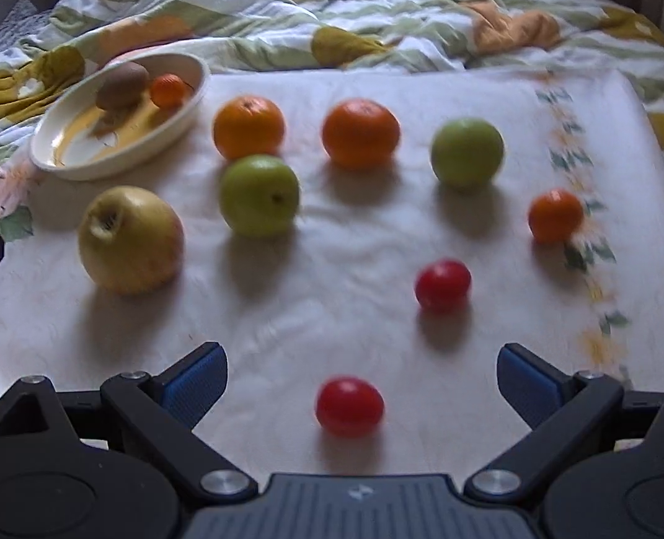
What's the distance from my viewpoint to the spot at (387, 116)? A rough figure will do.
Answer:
0.32 m
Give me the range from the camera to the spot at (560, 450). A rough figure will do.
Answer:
0.06 m
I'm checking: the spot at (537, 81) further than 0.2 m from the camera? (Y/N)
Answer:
Y
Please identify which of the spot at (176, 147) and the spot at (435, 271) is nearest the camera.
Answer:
the spot at (435, 271)
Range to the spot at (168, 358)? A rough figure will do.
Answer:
0.26 m
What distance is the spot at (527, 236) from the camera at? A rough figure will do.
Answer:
0.28 m
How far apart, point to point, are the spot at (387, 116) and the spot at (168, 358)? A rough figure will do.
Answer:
0.22 m
